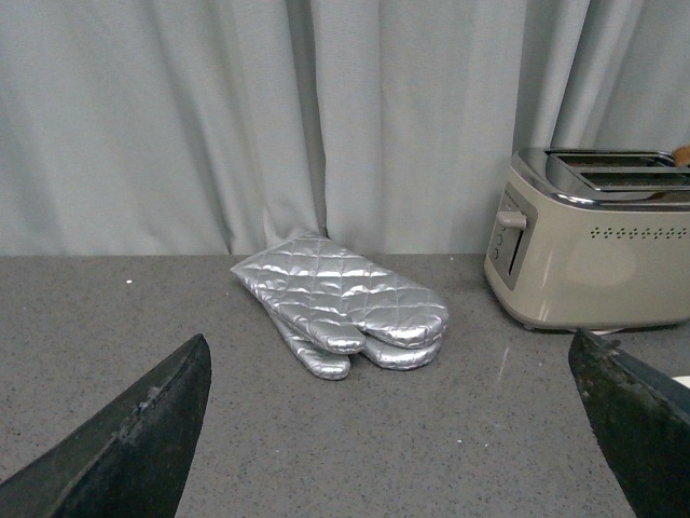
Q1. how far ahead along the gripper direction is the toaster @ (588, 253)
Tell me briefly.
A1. Looking down the gripper's axis, the fingertips are behind the toaster @ (588, 253) by 32 cm.

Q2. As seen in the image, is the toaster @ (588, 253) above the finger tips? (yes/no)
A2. Yes.

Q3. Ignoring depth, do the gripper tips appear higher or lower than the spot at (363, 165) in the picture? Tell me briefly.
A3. In the picture, the gripper tips appear lower than the spot at (363, 165).

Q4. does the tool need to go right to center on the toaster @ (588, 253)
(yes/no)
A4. yes

